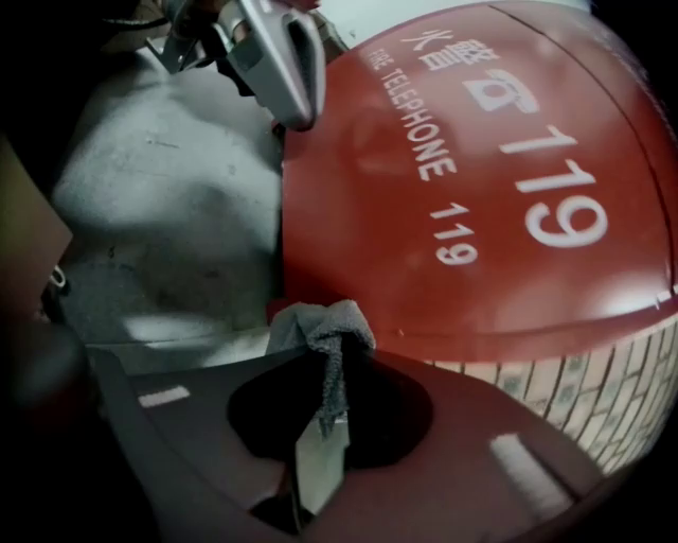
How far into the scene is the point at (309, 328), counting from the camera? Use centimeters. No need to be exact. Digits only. 11
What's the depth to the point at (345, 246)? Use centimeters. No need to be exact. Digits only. 12
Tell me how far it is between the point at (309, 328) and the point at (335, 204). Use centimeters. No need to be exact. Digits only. 9
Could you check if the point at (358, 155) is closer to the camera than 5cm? Nope
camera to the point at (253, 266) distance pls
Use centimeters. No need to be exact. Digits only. 18
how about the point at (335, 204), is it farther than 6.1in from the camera Nope
